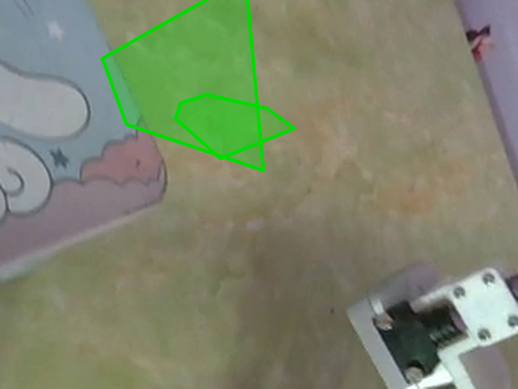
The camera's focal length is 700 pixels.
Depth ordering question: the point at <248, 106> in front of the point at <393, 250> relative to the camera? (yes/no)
Yes.
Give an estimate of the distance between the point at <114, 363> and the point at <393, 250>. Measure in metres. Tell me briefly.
Approximately 0.246 m.
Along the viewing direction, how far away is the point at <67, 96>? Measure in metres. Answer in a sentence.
The depth is 0.197 m.
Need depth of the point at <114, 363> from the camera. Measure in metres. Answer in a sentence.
I'd estimate 0.263 m.
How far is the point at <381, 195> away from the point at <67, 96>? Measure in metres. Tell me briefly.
Estimated: 0.311 m.
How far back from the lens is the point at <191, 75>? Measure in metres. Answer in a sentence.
It's 0.370 m away.
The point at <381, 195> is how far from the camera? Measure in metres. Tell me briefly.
About 0.476 m from the camera.
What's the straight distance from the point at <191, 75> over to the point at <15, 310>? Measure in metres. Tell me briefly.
Approximately 0.174 m.
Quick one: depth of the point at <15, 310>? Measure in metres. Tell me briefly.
0.240 m or so.
